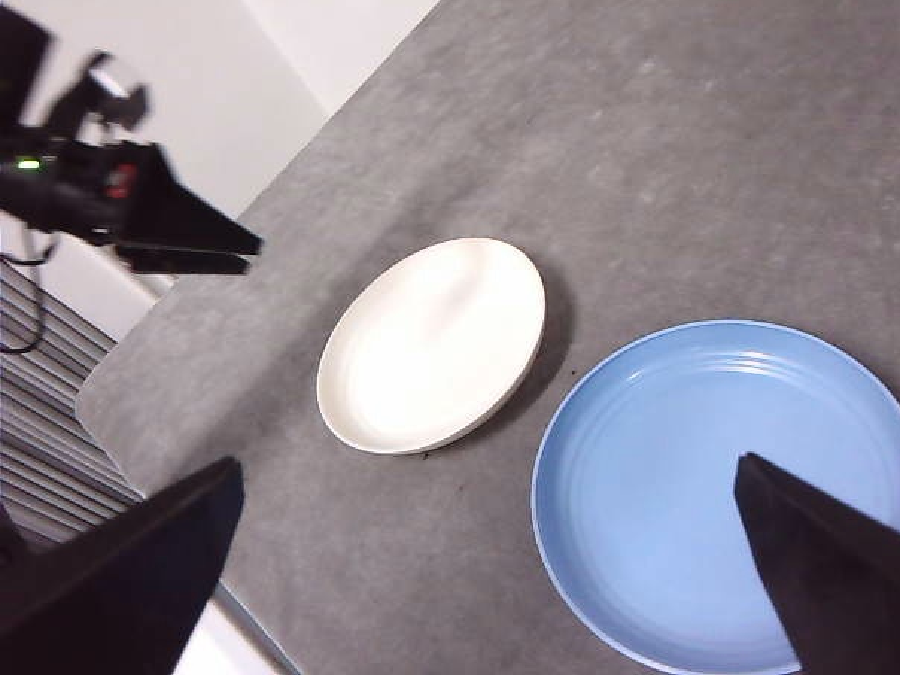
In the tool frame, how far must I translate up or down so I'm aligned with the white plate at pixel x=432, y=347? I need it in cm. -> 14.6 down
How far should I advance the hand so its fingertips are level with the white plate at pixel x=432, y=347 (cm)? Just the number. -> 38.6
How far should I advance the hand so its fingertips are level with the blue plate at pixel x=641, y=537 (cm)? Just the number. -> 19.8
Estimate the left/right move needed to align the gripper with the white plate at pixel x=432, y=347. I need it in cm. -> 4.5 to the left
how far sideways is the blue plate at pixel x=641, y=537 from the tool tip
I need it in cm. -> 8.3 to the right
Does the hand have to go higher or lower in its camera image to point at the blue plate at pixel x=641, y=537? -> down
